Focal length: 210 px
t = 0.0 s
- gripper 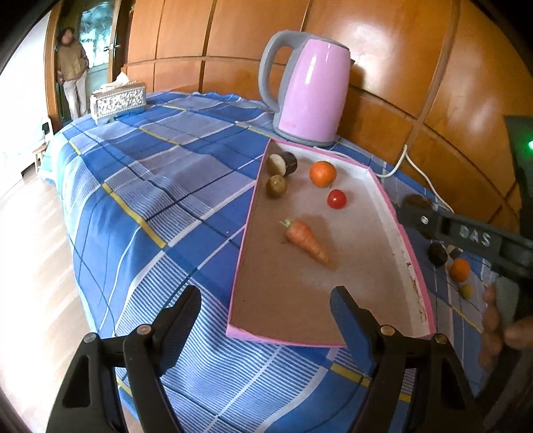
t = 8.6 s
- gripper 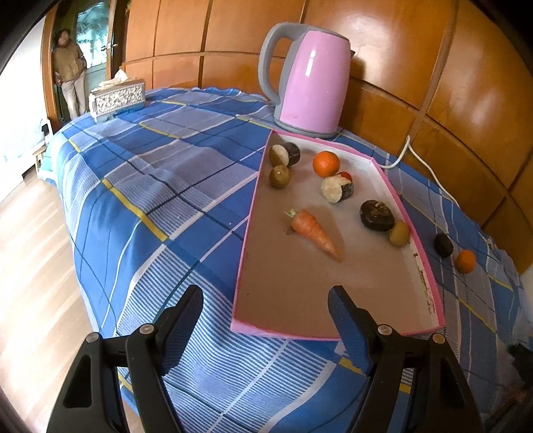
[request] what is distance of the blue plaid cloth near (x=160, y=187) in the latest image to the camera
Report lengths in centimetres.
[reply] Looks like 21.2 cm.
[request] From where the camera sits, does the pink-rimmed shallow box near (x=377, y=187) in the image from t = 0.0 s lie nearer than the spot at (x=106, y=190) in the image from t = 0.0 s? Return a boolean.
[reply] False
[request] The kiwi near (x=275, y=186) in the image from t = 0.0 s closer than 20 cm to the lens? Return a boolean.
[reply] False
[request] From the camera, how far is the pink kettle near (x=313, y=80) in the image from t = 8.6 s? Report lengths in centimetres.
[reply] 30.4 cm or so.
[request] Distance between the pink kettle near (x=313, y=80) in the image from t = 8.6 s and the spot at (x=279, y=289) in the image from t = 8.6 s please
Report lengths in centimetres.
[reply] Around 37.2 cm.
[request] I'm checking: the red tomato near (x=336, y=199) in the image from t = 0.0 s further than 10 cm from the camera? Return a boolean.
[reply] True
